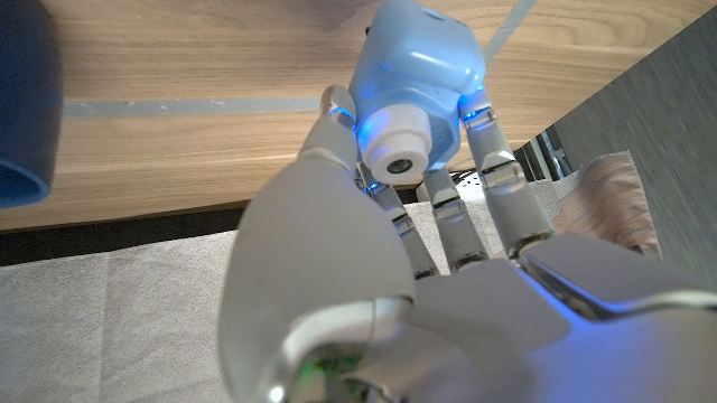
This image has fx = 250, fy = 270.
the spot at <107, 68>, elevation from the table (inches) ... 0.0
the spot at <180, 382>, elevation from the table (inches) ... 9.7
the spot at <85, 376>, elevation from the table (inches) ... 8.5
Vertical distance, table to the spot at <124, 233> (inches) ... 0.9
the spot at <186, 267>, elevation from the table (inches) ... 4.0
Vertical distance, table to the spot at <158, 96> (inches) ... 0.0
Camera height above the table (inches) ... 7.2
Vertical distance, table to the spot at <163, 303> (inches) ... 5.8
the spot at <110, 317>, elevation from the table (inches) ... 6.0
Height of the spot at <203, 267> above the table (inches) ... 4.1
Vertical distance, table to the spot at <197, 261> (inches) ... 3.8
